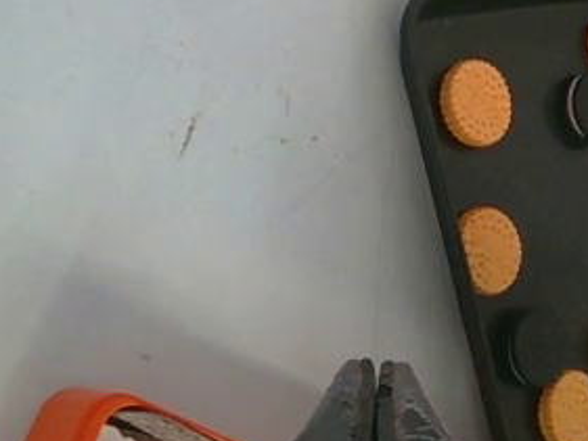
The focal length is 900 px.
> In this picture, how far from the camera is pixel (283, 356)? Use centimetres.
42.5 centimeters.
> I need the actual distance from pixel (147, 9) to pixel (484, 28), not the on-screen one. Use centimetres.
20.6 centimeters.
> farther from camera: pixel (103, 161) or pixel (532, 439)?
Pixel (532, 439).
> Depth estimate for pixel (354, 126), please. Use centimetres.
46.2 centimeters.
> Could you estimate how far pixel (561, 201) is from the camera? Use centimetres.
53.7 centimeters.
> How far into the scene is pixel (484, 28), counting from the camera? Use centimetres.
51.8 centimeters.
